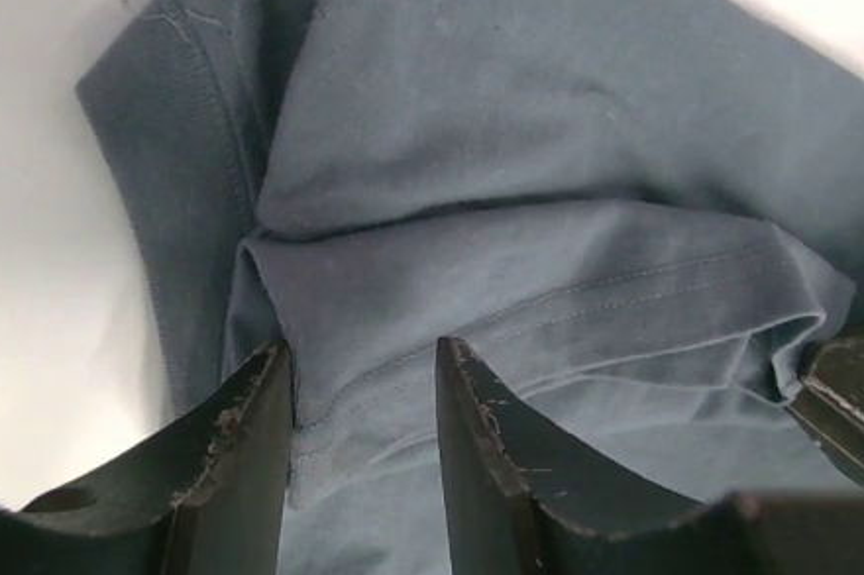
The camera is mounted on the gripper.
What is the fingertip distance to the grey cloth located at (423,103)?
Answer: 54 millimeters
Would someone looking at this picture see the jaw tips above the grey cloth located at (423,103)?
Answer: no
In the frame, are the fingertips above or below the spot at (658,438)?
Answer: above
